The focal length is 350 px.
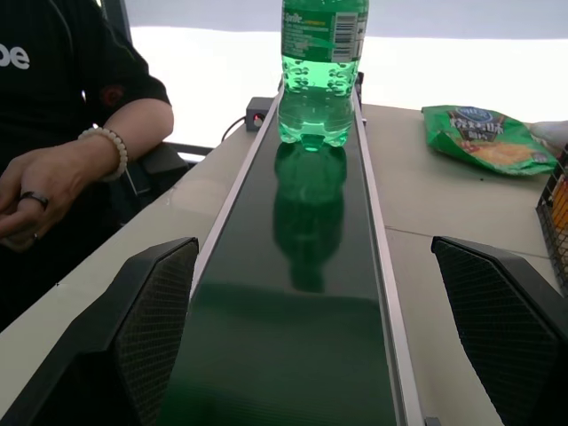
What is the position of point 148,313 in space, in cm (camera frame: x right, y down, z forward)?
(-2.6, 1.9, 6.8)

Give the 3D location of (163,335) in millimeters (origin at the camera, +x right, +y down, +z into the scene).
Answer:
(-25, 26, 75)

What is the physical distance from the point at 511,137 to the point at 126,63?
0.61 metres

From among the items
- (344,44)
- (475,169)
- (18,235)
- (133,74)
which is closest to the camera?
(344,44)

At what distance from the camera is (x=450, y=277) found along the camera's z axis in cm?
9.3

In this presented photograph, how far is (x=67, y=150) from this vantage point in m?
0.42

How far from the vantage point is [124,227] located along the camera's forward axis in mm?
308

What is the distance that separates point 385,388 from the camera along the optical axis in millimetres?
121

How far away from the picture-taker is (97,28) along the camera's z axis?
0.59 m

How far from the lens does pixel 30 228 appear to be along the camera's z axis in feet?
1.16

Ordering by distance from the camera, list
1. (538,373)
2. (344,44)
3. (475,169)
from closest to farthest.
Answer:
(538,373)
(344,44)
(475,169)

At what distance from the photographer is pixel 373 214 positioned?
211 mm

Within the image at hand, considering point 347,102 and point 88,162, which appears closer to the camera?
point 347,102

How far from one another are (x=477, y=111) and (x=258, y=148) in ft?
1.19

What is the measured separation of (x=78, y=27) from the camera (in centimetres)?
57.3

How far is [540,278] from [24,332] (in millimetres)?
260

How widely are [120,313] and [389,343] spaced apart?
10.7 cm

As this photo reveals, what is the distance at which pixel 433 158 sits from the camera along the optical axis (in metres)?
0.43

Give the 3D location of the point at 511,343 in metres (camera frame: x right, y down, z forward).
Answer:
(0.044, 0.025, 0.067)

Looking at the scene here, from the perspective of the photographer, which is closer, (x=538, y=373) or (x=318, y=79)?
(x=538, y=373)

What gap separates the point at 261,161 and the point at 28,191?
257 millimetres

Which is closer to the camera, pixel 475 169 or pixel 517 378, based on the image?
pixel 517 378

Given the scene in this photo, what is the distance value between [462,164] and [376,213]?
0.27 m
